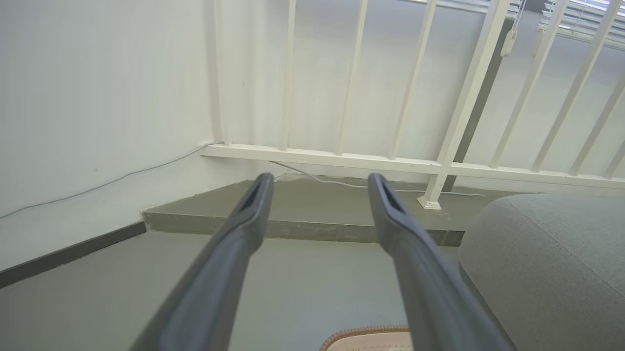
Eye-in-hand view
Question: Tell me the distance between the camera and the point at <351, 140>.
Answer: 1052 millimeters

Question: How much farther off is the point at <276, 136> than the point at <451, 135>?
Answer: 193 millimeters

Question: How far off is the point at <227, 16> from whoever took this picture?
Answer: 682 millimeters

